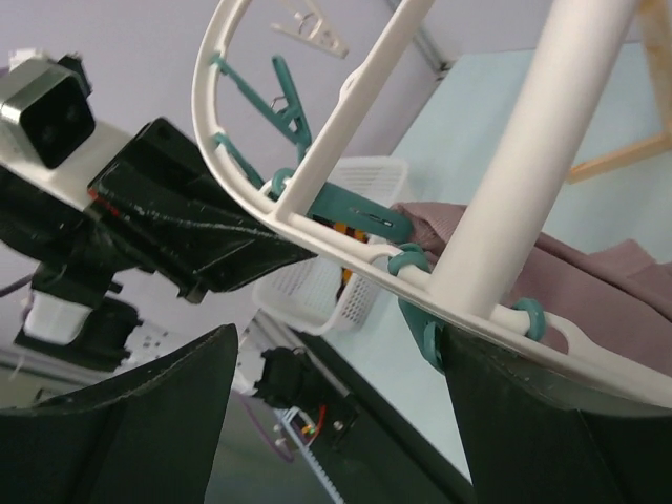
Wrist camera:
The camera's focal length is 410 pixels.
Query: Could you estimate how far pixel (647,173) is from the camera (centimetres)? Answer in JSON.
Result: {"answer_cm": 52.2}
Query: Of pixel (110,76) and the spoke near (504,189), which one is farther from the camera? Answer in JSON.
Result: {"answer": "pixel (110,76)"}
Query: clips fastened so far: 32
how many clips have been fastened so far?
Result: 32 clips have been fastened so far.
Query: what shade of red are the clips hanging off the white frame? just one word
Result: teal
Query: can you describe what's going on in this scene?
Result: a white round plastic hanger with teal clips is right in front of the camera, with a mauve-pink cloth by it. another black robot arm reaches in from the left, and a white basket sits on the pale table behind. the dark fingers of the camera's own gripper show along the bottom.
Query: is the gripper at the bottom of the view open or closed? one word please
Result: open
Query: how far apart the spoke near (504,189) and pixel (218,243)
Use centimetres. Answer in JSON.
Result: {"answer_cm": 17.5}
